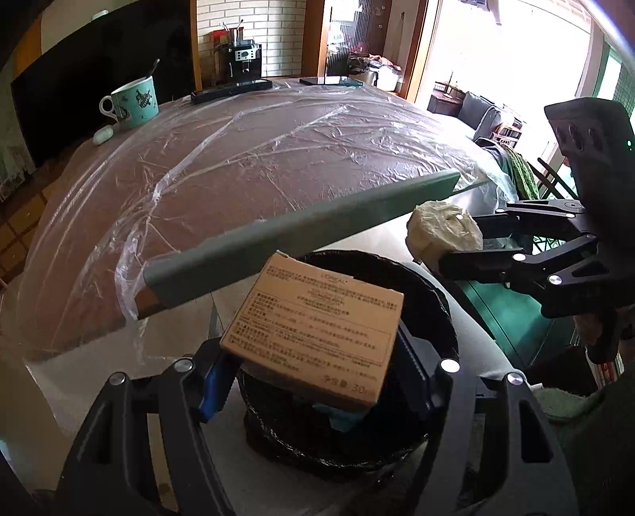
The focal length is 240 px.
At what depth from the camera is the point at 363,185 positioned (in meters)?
0.213

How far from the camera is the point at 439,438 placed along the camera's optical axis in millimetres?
43

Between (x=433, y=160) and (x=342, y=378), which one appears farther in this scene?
(x=433, y=160)

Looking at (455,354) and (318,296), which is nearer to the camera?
(318,296)

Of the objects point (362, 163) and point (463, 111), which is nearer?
point (362, 163)

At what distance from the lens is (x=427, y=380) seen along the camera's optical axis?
0.067 meters

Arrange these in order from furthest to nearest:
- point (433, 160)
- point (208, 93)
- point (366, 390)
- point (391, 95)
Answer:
point (391, 95), point (208, 93), point (433, 160), point (366, 390)

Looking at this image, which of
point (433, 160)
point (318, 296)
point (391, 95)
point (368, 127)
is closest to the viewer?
point (318, 296)

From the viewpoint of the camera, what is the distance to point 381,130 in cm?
29.5

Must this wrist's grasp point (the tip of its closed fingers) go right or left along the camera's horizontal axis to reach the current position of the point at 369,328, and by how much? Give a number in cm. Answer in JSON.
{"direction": "right", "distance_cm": 1.9}

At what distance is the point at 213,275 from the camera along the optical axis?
0.145 metres

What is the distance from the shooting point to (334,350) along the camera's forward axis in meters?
0.076

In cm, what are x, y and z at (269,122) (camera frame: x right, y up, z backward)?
(-6.0, 18.0, -28.1)

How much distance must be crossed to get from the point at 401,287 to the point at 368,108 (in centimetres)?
29.9

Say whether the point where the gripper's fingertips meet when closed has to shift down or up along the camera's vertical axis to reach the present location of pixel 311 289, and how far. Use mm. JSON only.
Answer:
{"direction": "up", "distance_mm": 24}

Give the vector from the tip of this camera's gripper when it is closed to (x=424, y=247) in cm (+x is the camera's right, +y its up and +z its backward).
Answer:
(6.6, 4.2, -0.7)

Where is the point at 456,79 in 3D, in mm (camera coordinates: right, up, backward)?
(1823, 2310, -2096)

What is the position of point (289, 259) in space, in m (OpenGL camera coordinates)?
(-0.010, 0.000, -0.098)

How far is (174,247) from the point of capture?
0.509 ft

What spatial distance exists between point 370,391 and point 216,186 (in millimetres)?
198

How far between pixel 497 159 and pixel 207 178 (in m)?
0.978

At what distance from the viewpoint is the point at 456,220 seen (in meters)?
0.141

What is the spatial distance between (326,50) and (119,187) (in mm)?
1793

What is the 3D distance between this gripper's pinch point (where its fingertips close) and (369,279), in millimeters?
176

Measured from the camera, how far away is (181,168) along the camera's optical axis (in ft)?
0.698

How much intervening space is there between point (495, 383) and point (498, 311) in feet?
3.450

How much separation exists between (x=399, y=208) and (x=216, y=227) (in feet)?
0.495
